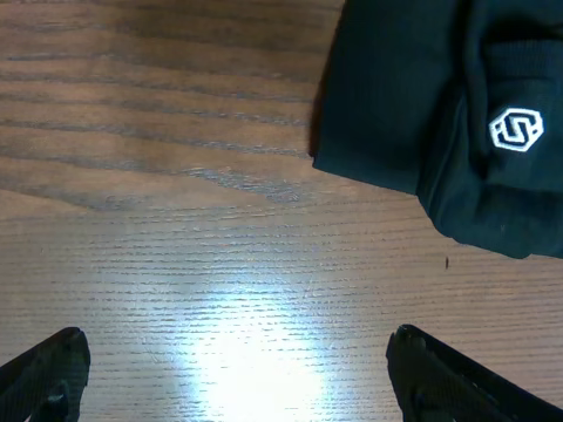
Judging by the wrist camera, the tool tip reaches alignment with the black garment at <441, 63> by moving up.
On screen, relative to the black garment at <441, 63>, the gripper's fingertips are lower.
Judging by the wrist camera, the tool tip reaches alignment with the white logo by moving up.
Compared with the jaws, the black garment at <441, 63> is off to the right.
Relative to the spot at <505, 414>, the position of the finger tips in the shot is higher.
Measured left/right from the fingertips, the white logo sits 110 millimetres to the right.
